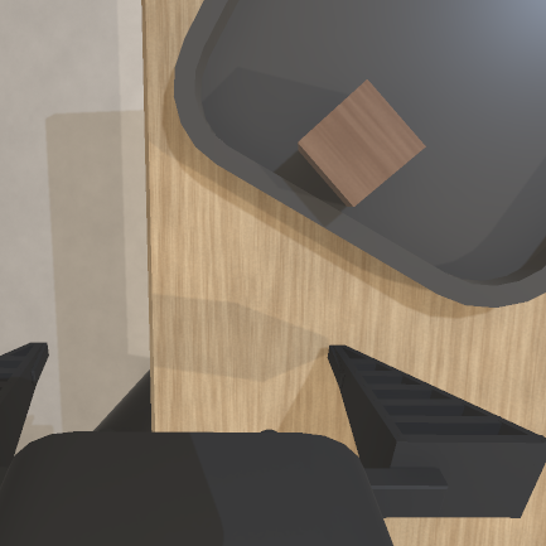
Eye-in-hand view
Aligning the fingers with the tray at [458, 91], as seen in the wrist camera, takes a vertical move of 7.8 centimeters up.
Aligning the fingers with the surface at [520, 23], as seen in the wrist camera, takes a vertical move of 9.5 centimeters up.
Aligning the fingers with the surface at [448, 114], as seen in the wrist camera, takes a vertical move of 7.2 centimeters up.
